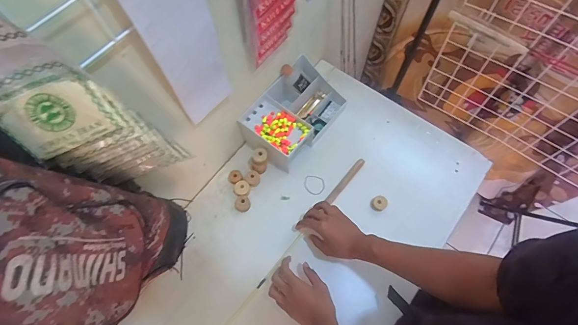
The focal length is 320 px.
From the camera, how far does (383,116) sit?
2.573ft

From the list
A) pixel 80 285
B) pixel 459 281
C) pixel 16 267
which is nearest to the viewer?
pixel 16 267

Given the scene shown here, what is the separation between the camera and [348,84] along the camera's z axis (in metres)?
0.804

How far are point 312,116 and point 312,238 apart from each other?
11.53 inches

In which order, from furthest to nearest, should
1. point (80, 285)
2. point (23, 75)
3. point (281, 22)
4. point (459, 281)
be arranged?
point (281, 22) → point (459, 281) → point (80, 285) → point (23, 75)

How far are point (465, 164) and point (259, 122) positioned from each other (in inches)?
18.93

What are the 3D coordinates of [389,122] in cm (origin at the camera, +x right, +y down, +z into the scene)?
(24.9, -9.9, 78.1)

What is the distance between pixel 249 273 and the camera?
673 millimetres

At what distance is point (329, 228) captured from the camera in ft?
1.938

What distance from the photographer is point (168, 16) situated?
0.348m

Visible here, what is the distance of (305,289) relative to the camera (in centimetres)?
55.2

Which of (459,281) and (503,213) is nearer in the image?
(459,281)

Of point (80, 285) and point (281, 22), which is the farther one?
point (281, 22)

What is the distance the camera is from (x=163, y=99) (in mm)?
466

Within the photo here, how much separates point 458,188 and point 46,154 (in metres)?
0.758

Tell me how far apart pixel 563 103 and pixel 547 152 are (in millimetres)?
177

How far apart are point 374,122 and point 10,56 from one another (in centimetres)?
68.4

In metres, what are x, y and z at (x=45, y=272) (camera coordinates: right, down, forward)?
(-0.205, 0.093, 0.266)

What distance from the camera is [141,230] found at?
15.85 inches

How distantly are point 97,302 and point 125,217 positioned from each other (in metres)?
0.094

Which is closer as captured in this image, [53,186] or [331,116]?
[53,186]

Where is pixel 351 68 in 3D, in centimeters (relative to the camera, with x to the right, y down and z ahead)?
(16.1, -24.1, 81.2)

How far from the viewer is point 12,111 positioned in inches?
11.23
